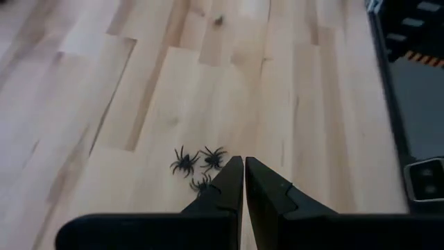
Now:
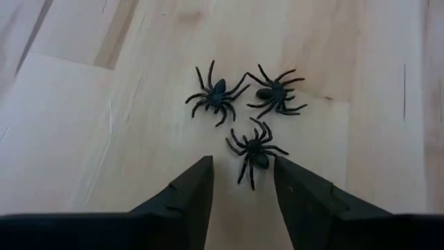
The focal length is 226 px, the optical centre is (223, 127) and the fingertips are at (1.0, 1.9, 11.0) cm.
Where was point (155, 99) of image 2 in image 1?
[155, 166]
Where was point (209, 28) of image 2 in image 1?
[181, 127]
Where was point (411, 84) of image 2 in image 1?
[286, 150]
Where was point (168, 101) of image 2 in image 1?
[161, 167]
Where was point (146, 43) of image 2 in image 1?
[150, 137]
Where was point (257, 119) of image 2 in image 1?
[204, 172]
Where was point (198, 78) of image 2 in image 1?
[176, 154]
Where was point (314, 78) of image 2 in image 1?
[234, 149]
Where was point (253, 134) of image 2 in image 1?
[202, 180]
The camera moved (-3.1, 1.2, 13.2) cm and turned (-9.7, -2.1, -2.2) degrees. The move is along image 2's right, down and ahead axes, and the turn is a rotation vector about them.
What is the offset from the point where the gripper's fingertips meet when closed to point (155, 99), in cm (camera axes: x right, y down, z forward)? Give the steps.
Same point in image 1: (155, 166)
Lens distortion: small
Without the rotation = (155, 166) rotated by (9.7, 2.1, 2.2) degrees = (164, 125)
Parallax in y = 125 − 99 = 26 px
Pixels from centre = 125 − 127 = -2 px
Depth = (focal length × move down − pixels from centre × move ahead) / parallax = (226 × 1.2 − (-2) × 13.2) / 26 = (271.2 − (-26.4)) / 26 = 297.6 / 26 = 11.4 cm
Right of the camera = (x − centre x) × depth / focal length = (155 − 223) × 11.4 / 226 = -3.4 cm
Down from the camera = (y − centre y) × depth / focal length = (99 − 127) × 11.4 / 226 = -1.4 cm
From the fingertips = (right, down, depth) − fingertips = (-3.4, -1.4, 11.4) − (1.0, 1.9, 11.0) = (-4.4, -3.3, 0.4) cm
Between the fingers? no
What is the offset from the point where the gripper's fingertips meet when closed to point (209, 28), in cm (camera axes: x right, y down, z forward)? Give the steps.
Same point in image 1: (181, 127)
Lens distortion: small
Without the rotation = (181, 127) rotated by (9.7, 2.1, 2.2) degrees = (190, 87)
Parallax in y = 87 − 28 = 59 px
Pixels from centre = 87 − 127 = -40 px
Depth = (focal length × move down − pixels from centre × move ahead) / parallax = (226 × 1.2 − (-40) × 13.2) / 59 = (271.2 − (-528)) / 59 = 799.2 / 59 = 13.5 cm
Right of the camera = (x − centre x) × depth / focal length = (209 − 223) × 13.5 / 226 = -0.8 cm
Down from the camera = (y − centre y) × depth / focal length = (28 − 127) × 13.5 / 226 = -5.9 cm
From the fingertips = (right, down, depth) − fingertips = (-0.8, -5.9, 13.5) − (1.0, 1.9, 11.0) = (-1.8, -7.8, 2.5) cm
Between the fingers? no
